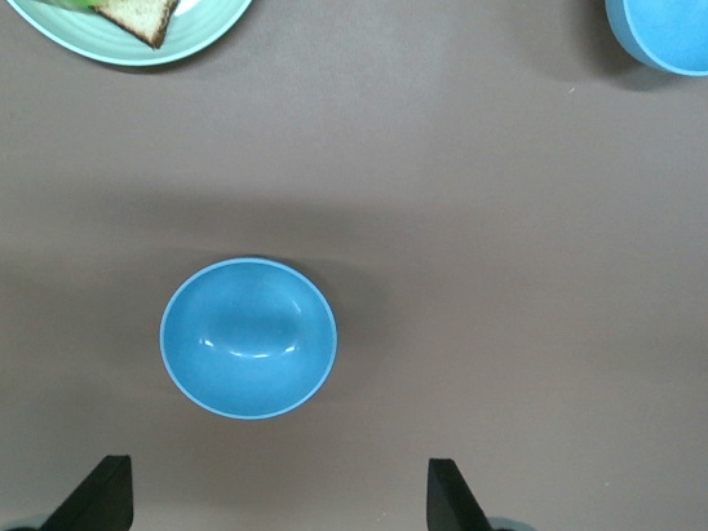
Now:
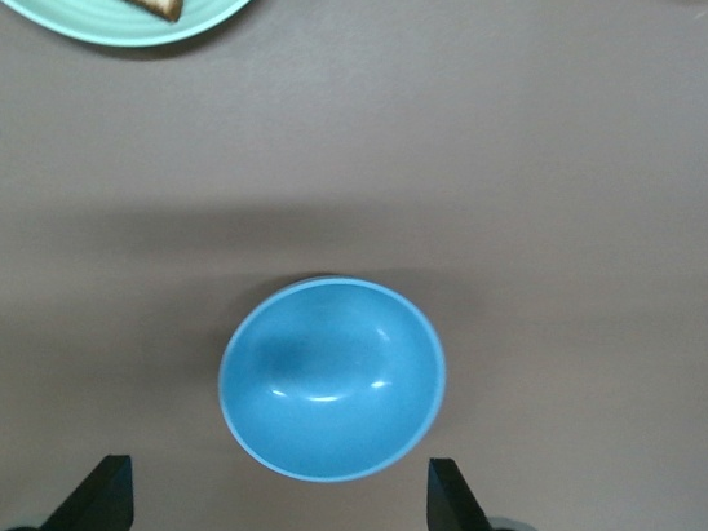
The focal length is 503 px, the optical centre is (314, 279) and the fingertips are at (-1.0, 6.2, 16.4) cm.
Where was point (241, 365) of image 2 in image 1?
[180, 318]
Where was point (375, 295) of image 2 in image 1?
[293, 278]
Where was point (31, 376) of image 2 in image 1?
[17, 308]
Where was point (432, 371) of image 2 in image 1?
[329, 344]
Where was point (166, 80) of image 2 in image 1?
[146, 91]
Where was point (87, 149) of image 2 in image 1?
[80, 136]
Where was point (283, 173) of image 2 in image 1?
[233, 173]
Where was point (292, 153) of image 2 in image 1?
[241, 158]
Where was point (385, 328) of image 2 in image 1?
[300, 306]
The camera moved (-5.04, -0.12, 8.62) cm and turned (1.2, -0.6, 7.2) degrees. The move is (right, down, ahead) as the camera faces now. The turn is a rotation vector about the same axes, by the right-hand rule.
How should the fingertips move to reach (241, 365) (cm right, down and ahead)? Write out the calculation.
Match in image 1: (180, 318)
Lens distortion: small
Without the rotation = (180, 318) rotated by (-1.2, 0.6, -7.2) degrees = (192, 345)
Parallax in x = 192 - 241 = -49 px
Pixels from centre = 192 - 314 = -122 px
Depth = (focal length * move right - pixels from centre * move ahead) / parallax = (503 * (-5.04) - (-122) * 8.62) / (-49) = (-2535.12 - (-1051.64)) / (-49) = -1483.48 / (-49) = 30.3 cm
Right of the camera = (x - centre x) * depth / focal length = (241 - 314) * 30.3 / 503 = -4.4 cm
Down from the camera = (y - centre y) * depth / focal length = (365 - 279) * 30.3 / 503 = 5.2 cm
Offset = (right, down, depth) - fingertips = (-4.4, 5.2, 30.3) - (-1.0, 6.2, 16.4) = (-3.4, -1.0, 13.9) cm
Between the fingers? no
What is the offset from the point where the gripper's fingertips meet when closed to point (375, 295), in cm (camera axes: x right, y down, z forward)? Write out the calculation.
Match in image 1: (293, 278)
Lens distortion: small
Without the rotation = (293, 278) rotated by (-1.2, 0.6, -7.2) degrees = (299, 291)
Parallax in x = 299 - 375 = -76 px
Pixels from centre = 299 - 314 = -15 px
Depth = (focal length * move right - pixels from centre * move ahead) / parallax = (503 * (-5.04) - (-15) * 8.62) / (-76) = (-2535.12 - (-129.3)) / (-76) = -2405.82 / (-76) = 31.7 cm
Right of the camera = (x - centre x) * depth / focal length = (375 - 314) * 31.7 / 503 = 3.8 cm
Down from the camera = (y - centre y) * depth / focal length = (295 - 279) * 31.7 / 503 = 1.0 cm
Offset = (right, down, depth) - fingertips = (3.8, 1.0, 31.7) - (-1.0, 6.2, 16.4) = (4.8, -5.2, 15.3) cm
Between the fingers? no
